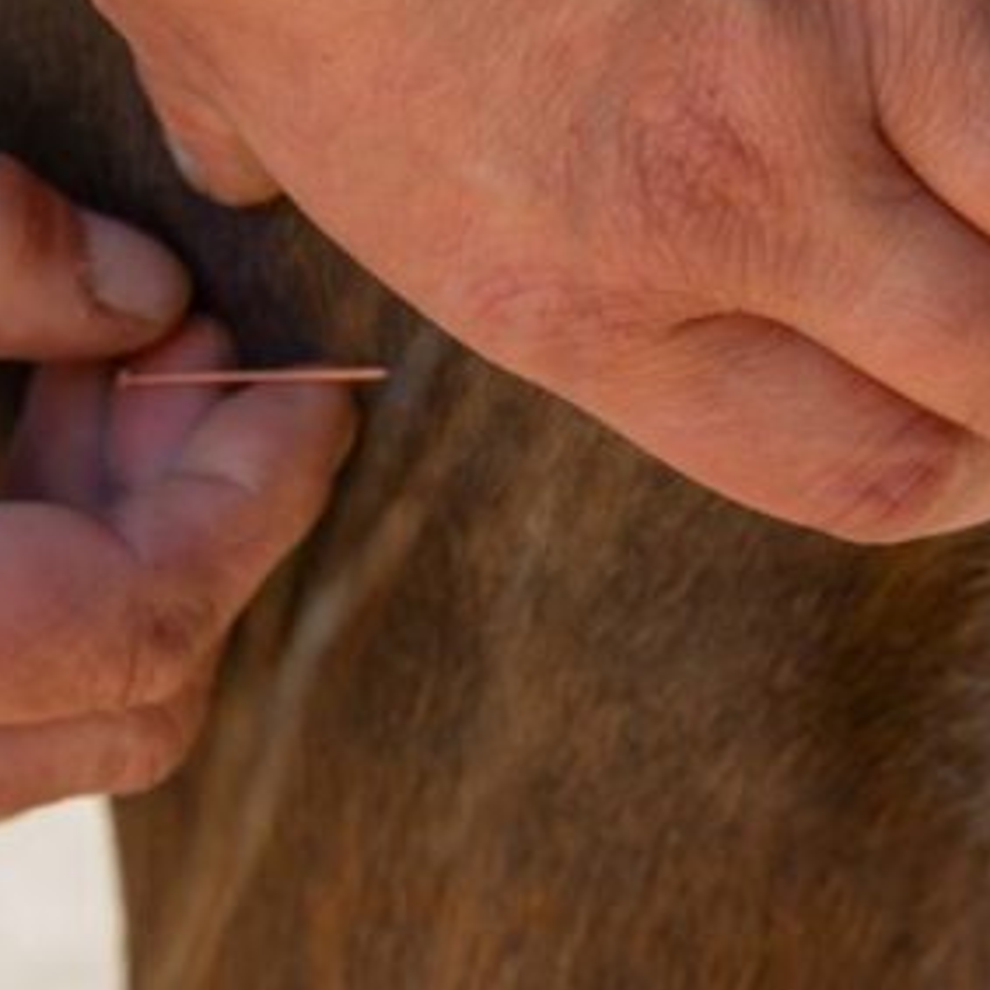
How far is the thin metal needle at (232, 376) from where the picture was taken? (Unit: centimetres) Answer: 66.1 centimetres
